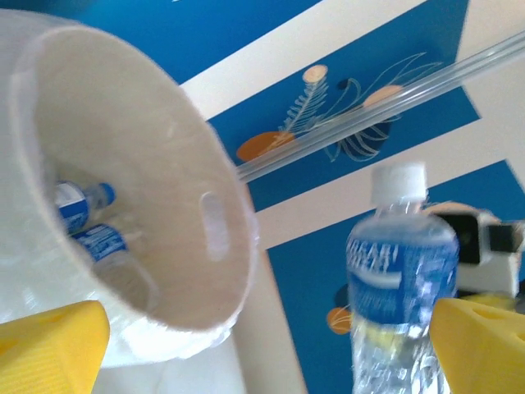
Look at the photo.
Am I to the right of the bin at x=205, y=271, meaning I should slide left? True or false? True.
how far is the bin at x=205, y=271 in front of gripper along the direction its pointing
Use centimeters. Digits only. 21.7
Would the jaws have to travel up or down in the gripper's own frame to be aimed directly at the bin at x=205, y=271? down
